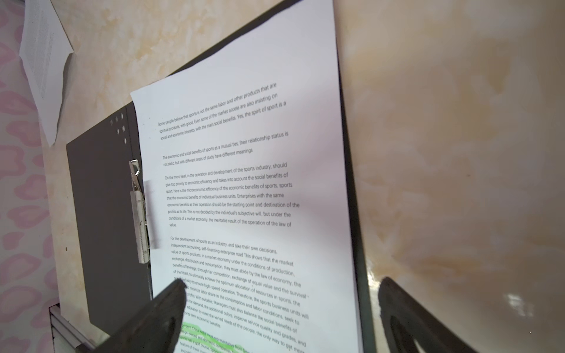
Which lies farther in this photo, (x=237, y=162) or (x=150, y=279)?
(x=150, y=279)

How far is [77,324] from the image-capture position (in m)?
0.40

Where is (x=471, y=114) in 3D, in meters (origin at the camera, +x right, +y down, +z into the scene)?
(0.087, -0.027, 0.090)

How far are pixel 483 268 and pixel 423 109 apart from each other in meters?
0.07

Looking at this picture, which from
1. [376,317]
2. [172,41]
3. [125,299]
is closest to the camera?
[376,317]

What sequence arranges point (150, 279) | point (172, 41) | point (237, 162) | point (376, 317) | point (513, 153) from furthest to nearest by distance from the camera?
point (150, 279), point (172, 41), point (237, 162), point (376, 317), point (513, 153)

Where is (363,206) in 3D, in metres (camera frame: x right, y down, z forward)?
(0.048, 0.016, 0.114)

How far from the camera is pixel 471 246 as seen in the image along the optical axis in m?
0.09

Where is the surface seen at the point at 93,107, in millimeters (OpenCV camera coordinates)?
(-277, -97, 292)

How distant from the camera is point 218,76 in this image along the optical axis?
0.517 feet

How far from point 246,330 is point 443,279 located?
0.475 feet

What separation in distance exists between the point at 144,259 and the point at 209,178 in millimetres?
110

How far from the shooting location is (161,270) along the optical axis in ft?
0.69

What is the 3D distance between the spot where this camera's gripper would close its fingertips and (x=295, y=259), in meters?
0.04

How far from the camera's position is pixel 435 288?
100mm

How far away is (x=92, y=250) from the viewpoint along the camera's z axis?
0.33 m

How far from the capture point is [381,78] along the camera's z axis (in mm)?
106

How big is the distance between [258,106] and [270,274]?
0.11 meters

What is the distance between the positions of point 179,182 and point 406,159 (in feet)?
0.61

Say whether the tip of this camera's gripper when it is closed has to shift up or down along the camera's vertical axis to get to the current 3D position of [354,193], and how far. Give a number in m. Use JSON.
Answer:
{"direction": "up", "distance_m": 0.041}

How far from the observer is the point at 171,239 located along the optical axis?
201mm

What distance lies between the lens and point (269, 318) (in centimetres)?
14.9

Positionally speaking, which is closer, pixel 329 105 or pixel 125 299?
pixel 329 105

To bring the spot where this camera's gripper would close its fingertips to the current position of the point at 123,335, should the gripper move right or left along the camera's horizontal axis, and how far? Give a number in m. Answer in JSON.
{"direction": "left", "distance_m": 0.049}

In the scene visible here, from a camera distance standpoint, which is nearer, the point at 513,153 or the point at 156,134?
the point at 513,153

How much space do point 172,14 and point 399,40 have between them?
204mm

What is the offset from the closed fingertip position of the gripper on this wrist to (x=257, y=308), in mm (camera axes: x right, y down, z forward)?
(-17, 45, 59)
